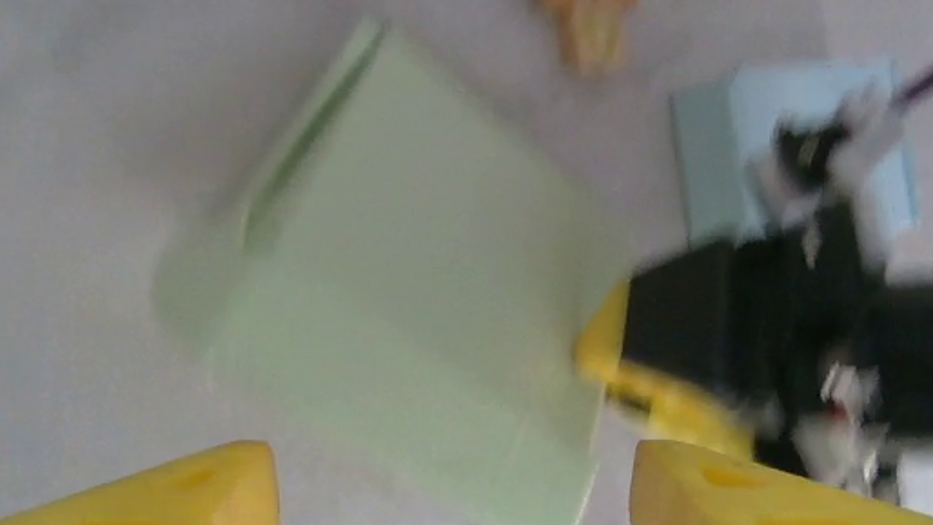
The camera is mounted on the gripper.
Question: How far forward of the tool tip is the paper box seen at 407,318, along the tool axis?
Answer: 12.7 cm

Question: So is the pale blue sheet seen at 732,144 left of the fingers, or right of them?
Answer: right

Question: How far past the fingertips, in the pointing direction, is the pale blue sheet seen at 732,144?
Answer: 27.1 cm

Question: L/R offset to the paper box seen at 407,318 from the tips?
Answer: left by 1.4 cm

